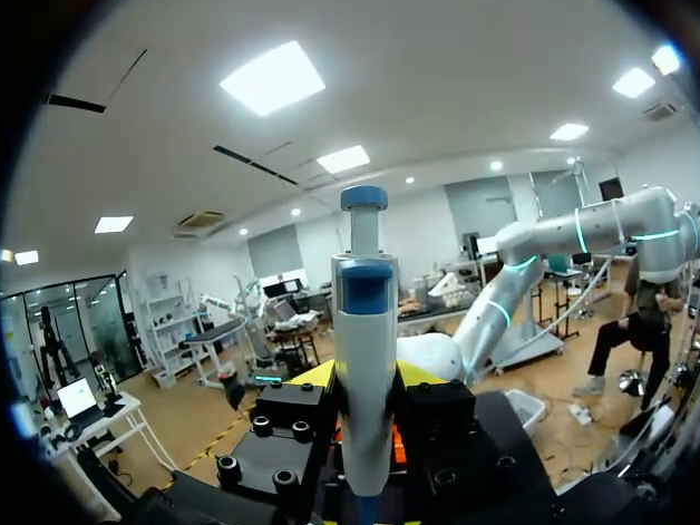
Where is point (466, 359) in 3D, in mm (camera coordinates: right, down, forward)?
(221, 184, 385)

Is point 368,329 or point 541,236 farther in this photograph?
point 541,236

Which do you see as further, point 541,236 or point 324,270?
point 324,270

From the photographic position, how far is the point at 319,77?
4.129 feet

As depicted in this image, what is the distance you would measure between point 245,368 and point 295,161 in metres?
2.93

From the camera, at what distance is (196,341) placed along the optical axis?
2.55 metres

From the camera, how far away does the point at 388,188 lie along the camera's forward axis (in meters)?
4.55

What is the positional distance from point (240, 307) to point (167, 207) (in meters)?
1.84

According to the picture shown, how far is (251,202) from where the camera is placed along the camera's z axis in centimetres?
365.3

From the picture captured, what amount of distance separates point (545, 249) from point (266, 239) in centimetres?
628.9

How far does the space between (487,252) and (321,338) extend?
3.91m

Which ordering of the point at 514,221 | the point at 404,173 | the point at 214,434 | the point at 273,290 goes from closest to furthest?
the point at 214,434
the point at 404,173
the point at 514,221
the point at 273,290

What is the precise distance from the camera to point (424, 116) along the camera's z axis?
2130 mm

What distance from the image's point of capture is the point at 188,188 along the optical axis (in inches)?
91.99

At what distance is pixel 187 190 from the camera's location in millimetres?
2345

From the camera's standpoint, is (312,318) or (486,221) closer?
(312,318)

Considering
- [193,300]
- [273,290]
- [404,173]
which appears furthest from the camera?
[273,290]

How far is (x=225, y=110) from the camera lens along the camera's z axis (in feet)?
4.50

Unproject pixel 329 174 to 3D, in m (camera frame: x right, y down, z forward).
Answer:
(-0.323, -1.341, 3.430)

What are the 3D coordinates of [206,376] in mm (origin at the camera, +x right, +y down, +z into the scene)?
(-2303, 1753, 2935)

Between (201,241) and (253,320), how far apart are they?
3210 millimetres

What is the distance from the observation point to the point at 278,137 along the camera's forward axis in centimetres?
205.0

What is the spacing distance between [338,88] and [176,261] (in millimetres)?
4524
